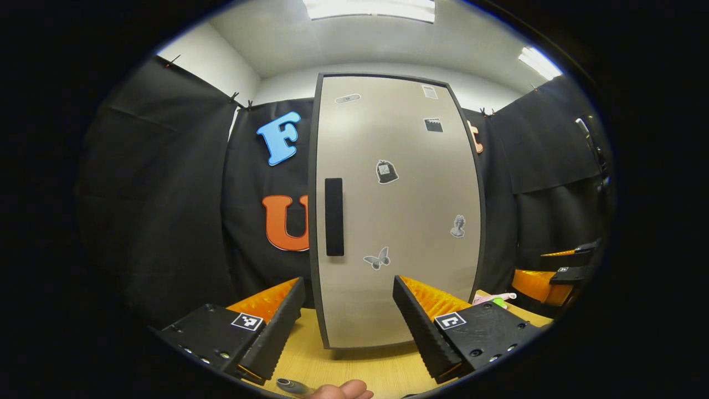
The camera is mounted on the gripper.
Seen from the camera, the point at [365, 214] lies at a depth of 0.325 m.
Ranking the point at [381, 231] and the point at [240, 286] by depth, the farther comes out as the point at [240, 286].
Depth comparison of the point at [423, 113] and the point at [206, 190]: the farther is the point at [206, 190].
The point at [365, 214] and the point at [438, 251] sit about 0.178 m from each other.
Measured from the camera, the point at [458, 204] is 0.336 m away.
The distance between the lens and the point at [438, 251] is 0.321 m.
